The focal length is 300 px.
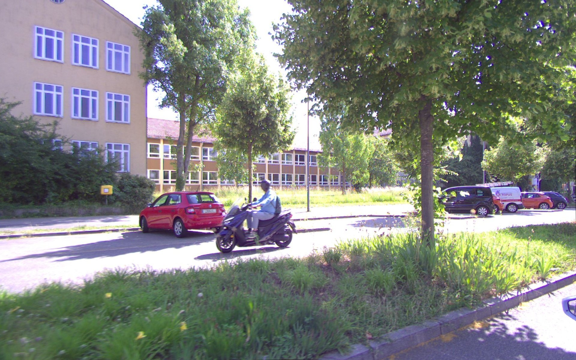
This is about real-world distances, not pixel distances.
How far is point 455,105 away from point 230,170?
3090 cm

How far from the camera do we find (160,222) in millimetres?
10109

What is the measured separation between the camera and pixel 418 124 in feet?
16.9

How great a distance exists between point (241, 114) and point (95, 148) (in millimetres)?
11981

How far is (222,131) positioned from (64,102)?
15471 millimetres

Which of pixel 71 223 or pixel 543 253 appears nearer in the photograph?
pixel 543 253

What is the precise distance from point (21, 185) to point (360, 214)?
1773cm

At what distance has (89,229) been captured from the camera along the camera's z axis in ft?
36.8

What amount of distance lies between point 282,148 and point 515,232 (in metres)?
8.15

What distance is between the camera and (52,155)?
1606 cm

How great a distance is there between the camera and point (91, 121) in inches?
824

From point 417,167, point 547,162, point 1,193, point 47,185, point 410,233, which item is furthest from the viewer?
point 547,162

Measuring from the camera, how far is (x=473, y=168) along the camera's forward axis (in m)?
43.4

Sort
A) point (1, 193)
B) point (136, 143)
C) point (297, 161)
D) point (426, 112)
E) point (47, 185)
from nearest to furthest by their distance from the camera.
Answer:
point (426, 112) → point (1, 193) → point (47, 185) → point (136, 143) → point (297, 161)

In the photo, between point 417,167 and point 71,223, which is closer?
point 417,167

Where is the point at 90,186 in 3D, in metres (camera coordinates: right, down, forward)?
(-10.66, 0.21, 15.76)

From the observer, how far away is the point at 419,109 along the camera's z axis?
4.91 metres

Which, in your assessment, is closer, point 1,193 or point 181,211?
point 181,211

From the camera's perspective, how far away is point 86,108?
2081cm

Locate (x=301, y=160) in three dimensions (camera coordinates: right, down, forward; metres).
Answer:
(2.03, -3.94, 55.42)

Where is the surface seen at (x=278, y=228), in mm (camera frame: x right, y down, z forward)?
(-294, 1121, 7431)

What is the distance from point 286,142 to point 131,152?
50.9 feet

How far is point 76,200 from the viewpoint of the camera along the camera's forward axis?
1551cm
